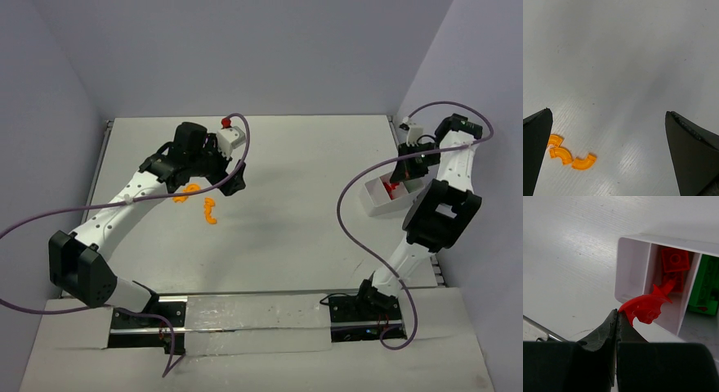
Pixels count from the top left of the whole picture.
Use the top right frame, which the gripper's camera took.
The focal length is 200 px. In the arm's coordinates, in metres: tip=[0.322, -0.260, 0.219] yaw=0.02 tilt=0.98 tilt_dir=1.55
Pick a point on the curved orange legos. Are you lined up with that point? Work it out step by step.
Curved orange legos: at (567, 155)
Spot straight below the gripper: (605, 112)
Offset right in the picture ≈ -0.063 m
Offset up in the picture ≈ -0.073 m
Picture right, in the arm's axes = (cos(yaw), sin(yaw)) = (cos(0.02), sin(0.02)) = (1.000, 0.020)
Picture up, in the arm's axes = (-sin(yaw), cos(yaw)) = (-0.020, 1.000)
Move = offset right · picture right + offset up · picture up = -0.063 · (1.000, 0.020) + (-0.073) · (-0.020, 1.000) = (-0.062, -0.074) m
Goal = tip + move = (0.322, -0.260) + (-0.062, -0.074) = (0.260, -0.334) m
Distance to move = √((-0.062)² + (-0.074)²) = 0.097 m
Lined up (within 0.02 m)? 0.097 ≥ 0.02, so no
